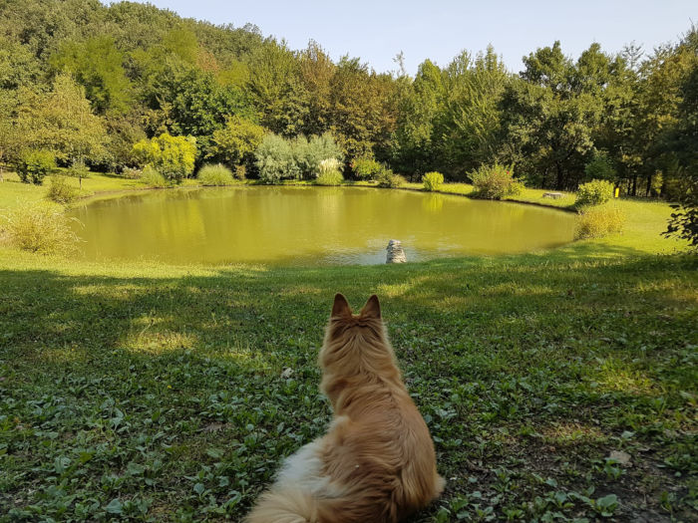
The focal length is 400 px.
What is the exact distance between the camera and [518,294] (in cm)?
707

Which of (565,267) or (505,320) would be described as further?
(565,267)

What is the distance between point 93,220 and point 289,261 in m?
14.9

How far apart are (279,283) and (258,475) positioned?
710 cm

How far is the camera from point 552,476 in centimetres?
256

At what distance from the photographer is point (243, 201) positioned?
1233 inches

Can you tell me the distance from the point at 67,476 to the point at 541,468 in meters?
3.17

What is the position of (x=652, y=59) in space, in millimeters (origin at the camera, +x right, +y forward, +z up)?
(22128, 29141, 14752)

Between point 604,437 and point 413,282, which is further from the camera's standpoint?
point 413,282

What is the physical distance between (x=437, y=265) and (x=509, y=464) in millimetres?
9954

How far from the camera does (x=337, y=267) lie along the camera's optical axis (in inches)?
533

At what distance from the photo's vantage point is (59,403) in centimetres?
365

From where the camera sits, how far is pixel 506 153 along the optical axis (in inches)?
1357

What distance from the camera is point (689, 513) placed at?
82.0 inches

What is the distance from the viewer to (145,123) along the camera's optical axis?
159 ft

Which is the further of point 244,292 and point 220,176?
point 220,176

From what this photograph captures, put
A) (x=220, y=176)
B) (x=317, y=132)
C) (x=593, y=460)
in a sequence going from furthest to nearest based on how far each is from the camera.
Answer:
1. (x=317, y=132)
2. (x=220, y=176)
3. (x=593, y=460)

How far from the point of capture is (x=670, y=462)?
8.11ft

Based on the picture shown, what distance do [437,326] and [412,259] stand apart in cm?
978

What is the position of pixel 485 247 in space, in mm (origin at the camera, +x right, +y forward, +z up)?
(5920, 17391, 607)

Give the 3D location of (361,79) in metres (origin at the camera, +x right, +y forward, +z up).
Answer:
(1.56, 49.91, 22.78)

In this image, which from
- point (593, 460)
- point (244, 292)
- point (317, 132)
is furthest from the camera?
point (317, 132)

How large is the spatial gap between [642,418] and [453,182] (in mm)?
41421
